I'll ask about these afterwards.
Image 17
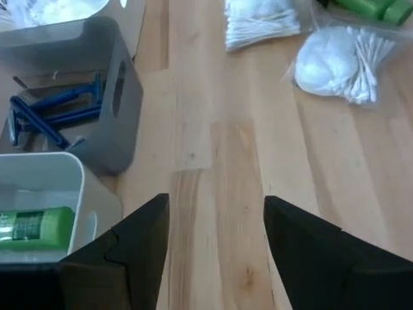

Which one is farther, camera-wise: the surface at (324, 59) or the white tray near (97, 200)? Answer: surface at (324, 59)
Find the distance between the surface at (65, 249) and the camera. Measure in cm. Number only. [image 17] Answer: 24.6
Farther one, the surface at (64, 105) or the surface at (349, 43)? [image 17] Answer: surface at (64, 105)
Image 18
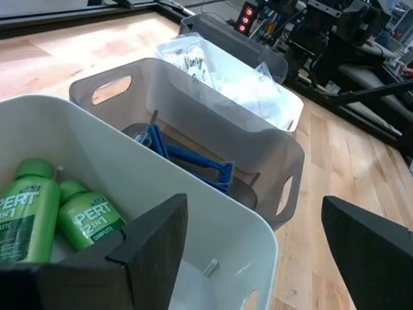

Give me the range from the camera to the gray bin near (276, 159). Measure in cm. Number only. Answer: 33.0
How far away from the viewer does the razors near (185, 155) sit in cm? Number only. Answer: 30.9
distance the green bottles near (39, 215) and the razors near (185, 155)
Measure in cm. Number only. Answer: 14.6
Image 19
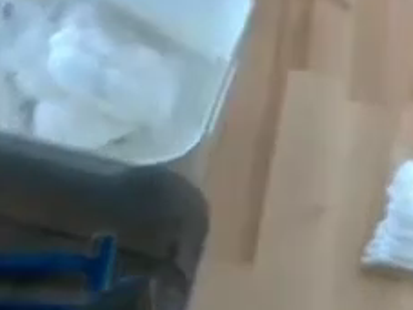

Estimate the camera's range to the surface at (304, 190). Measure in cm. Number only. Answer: 36.9
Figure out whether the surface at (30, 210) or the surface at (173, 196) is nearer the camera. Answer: surface at (173, 196)
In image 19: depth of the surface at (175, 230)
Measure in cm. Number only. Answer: 34.8
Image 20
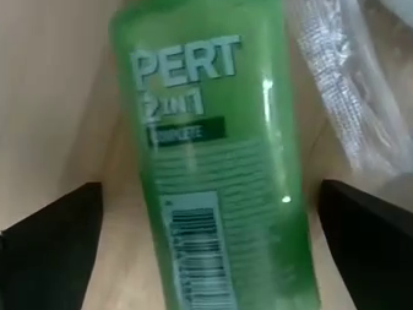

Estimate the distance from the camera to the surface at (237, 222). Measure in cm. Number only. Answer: 8.2
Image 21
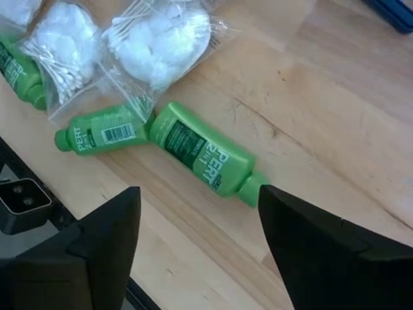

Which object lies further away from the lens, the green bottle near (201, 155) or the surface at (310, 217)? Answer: green bottle near (201, 155)
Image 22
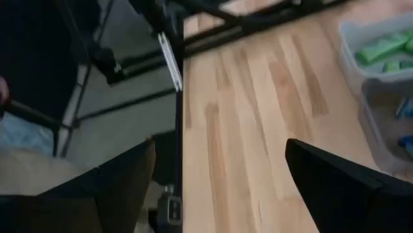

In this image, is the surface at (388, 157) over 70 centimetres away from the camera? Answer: Nope.
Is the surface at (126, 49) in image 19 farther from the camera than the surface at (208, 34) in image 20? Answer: Yep.
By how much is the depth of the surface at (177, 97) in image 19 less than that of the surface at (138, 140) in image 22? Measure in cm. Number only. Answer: 129.1
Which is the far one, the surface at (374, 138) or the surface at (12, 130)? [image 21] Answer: surface at (12, 130)
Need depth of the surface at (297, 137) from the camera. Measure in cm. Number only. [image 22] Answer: 40.4
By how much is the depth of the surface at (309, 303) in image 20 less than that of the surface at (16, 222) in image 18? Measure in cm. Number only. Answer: 10.6
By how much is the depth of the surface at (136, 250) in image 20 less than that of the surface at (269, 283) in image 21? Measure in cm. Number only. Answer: 10.5
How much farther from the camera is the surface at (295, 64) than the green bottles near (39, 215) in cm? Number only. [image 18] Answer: 48.8
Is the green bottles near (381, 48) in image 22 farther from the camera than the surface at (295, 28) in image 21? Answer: Yep.
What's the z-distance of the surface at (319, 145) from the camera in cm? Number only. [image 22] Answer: 38.3
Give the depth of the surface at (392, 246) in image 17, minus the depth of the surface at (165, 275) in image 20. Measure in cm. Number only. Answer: 13.0
